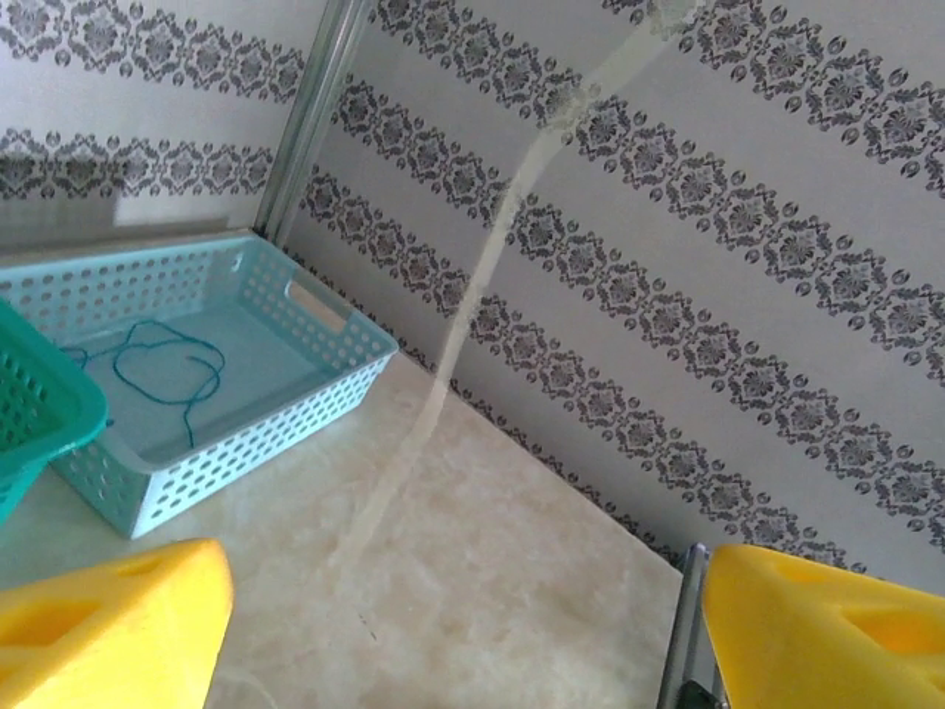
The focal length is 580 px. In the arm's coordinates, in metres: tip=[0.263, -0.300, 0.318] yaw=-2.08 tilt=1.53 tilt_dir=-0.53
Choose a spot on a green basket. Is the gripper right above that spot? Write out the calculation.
Green basket: pixel (53, 409)
Going straight down, the gripper lands: below the image
Gap right in the image ≈ -0.162 m
Gap up in the image ≈ 0.210 m
Image right, in the arm's axes = (cos(yaw), sin(yaw)) = (cos(-2.08), sin(-2.08)) = (-0.487, -0.873)
Image up, in the arm's axes = (-sin(yaw), cos(yaw)) = (0.873, -0.487)
Move = gap right · image right + gap up · image up = -0.162 · (-0.487, -0.873) + 0.210 · (0.873, -0.487) = (0.262, 0.039) m
Goal = tip + move = (0.263, -0.300) + (0.262, 0.039) = (0.525, -0.261) m
Distance to move = √(0.262² + 0.039²) = 0.265 m
Lined up (within 0.02 m)? 0.265 ≥ 0.02, so no
